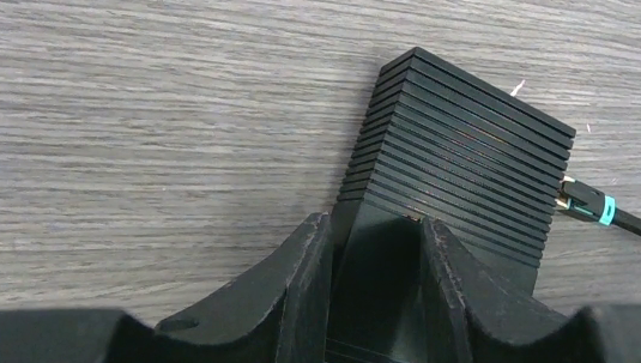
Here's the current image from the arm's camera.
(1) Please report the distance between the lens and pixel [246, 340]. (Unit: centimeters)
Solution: Around 6.2 cm
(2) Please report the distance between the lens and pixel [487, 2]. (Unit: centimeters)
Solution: Around 19.4 cm
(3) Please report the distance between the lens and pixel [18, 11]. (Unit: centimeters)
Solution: Around 15.1 cm
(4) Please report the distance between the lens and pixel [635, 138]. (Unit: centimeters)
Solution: Around 21.0 cm
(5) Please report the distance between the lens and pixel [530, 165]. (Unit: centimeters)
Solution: Around 15.9 cm
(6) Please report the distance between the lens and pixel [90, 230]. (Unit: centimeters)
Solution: Around 15.2 cm
